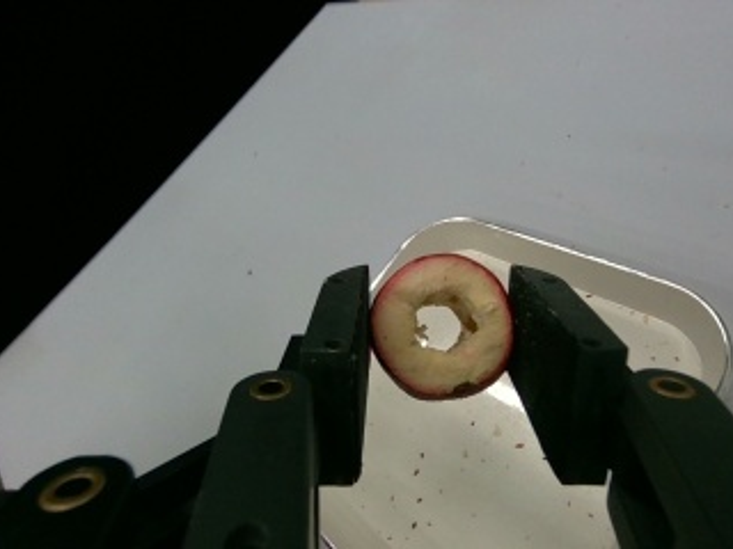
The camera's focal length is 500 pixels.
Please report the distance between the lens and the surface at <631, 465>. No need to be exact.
approx. 6 cm
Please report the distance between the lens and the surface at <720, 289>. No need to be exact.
approx. 18 cm
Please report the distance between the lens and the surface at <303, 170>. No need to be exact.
approx. 38 cm
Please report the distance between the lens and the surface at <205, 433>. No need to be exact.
approx. 28 cm
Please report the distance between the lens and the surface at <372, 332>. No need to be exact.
approx. 9 cm
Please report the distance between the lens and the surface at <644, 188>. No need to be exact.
approx. 22 cm
